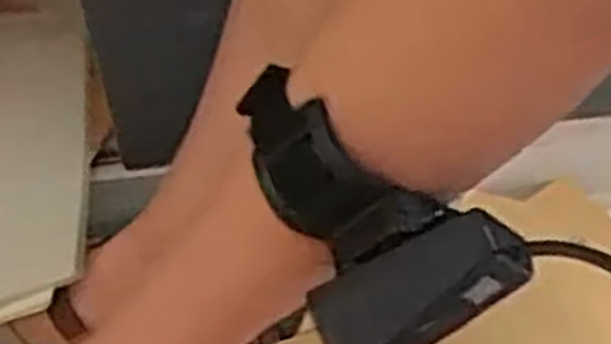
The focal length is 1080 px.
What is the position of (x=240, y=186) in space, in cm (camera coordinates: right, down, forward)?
(-2.3, 0.5, 38.5)

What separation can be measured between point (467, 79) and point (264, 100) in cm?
7.5

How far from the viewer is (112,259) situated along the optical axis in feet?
2.005

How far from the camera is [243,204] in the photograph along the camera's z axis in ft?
1.260

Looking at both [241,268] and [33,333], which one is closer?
[241,268]

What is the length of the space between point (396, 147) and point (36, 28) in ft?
1.589

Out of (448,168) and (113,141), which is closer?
(448,168)

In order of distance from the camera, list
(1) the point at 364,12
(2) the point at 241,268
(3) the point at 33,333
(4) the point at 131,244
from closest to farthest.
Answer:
(1) the point at 364,12 → (2) the point at 241,268 → (4) the point at 131,244 → (3) the point at 33,333

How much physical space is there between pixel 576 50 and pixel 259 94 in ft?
0.353

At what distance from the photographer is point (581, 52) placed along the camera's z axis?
33.7 centimetres

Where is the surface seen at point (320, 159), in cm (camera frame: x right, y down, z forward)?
(0.5, -0.4, 35.0)

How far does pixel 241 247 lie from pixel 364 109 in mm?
76

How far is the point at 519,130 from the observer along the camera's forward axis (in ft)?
1.159

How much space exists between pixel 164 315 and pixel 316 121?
0.102 meters

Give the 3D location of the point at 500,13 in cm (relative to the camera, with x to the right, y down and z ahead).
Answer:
(5.8, -4.7, 32.2)

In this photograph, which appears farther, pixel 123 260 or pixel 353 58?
pixel 123 260

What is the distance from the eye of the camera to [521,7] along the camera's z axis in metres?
0.320

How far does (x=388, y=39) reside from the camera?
1.082 feet

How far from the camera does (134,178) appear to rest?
730 millimetres

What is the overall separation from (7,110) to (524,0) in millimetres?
495

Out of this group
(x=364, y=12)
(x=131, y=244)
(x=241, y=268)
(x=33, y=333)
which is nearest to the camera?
(x=364, y=12)

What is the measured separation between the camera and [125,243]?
1.998ft

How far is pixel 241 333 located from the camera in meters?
0.401
